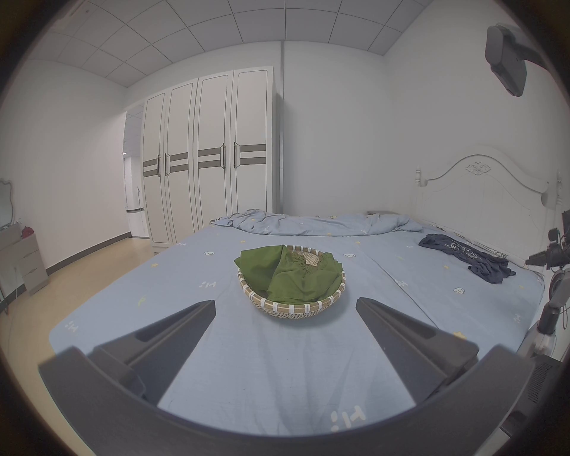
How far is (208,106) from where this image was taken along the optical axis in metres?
1.16

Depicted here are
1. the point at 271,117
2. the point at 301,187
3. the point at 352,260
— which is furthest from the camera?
the point at 301,187

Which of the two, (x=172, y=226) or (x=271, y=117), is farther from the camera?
(x=172, y=226)

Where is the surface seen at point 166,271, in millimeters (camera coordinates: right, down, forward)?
(-443, 160, 472)

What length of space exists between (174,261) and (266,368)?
1.824 ft

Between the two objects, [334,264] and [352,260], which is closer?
[334,264]

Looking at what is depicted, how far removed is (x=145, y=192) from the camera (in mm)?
1424

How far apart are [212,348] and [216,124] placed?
1.66 metres

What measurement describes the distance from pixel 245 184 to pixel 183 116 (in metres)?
1.02

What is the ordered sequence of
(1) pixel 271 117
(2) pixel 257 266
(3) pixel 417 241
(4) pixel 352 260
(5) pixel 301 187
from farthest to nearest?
(5) pixel 301 187
(1) pixel 271 117
(3) pixel 417 241
(4) pixel 352 260
(2) pixel 257 266

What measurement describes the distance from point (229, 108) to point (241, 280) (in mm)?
1571

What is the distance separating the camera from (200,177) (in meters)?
1.37

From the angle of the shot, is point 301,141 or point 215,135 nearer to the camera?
point 215,135

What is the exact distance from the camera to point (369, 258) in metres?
0.60

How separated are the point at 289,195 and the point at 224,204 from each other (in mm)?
822

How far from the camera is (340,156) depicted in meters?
1.74

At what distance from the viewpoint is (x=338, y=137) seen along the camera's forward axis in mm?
1679

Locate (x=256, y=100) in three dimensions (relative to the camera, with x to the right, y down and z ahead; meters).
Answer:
(-0.266, -1.188, 1.153)

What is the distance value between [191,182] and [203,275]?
4.297 ft

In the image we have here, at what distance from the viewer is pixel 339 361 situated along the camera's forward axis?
0.688 ft

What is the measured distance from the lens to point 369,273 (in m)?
0.49

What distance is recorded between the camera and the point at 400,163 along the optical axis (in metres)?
1.63

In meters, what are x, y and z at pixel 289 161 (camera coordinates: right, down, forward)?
(0.045, -0.815, 1.794)
